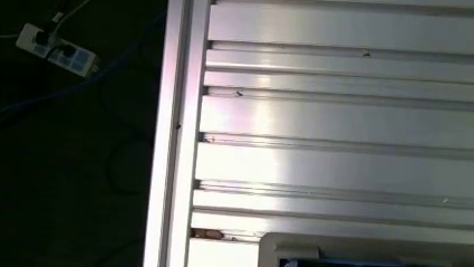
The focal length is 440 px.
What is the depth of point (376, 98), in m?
0.369
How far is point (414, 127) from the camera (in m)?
0.364
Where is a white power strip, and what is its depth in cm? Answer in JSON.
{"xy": [83, 63], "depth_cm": 124.0}
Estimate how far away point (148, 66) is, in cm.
124.3
